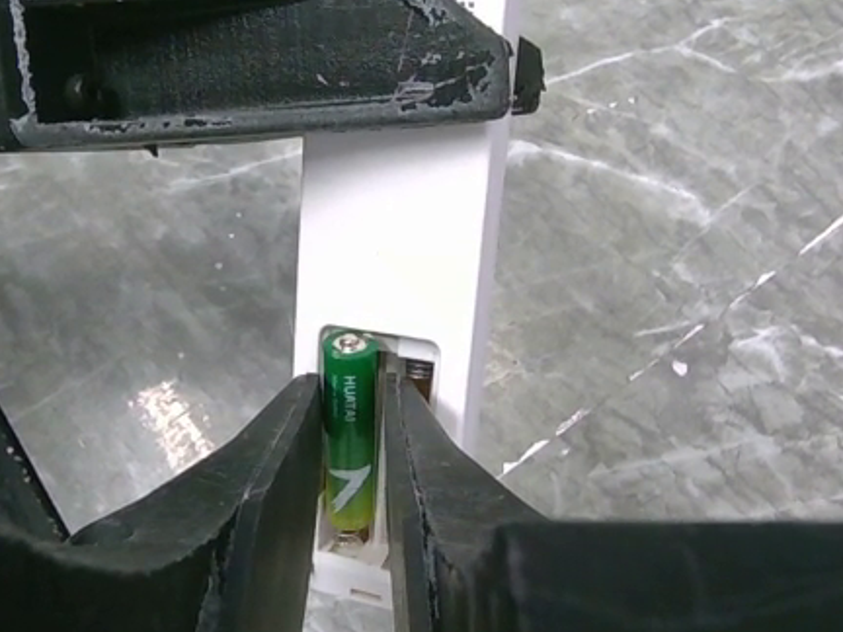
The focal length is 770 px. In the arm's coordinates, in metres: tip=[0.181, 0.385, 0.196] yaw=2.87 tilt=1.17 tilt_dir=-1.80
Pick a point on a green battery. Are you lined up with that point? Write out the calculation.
Green battery: at (352, 355)
Spot straight below the gripper: (349, 393)
Gap right in the picture ≈ 0.002 m
Gap up in the picture ≈ 0.006 m
Picture right, in the arm's axes = (cos(yaw), sin(yaw)) = (cos(2.87), sin(2.87)) = (-0.963, 0.268)
Picture up, in the arm's axes = (-sin(yaw), cos(yaw)) = (-0.268, -0.963)
Move = gap right × picture right + gap up × picture up = 0.002 × (-0.963, 0.268) + 0.006 × (-0.268, -0.963) = (-0.004, -0.005) m
Goal = tip + move = (0.181, 0.385) + (-0.004, -0.005) = (0.177, 0.380) m
Distance to move = √((-0.004)² + (-0.005)²) = 0.006 m
Lined up (within 0.02 m)? 0.006 < 0.02, so yes
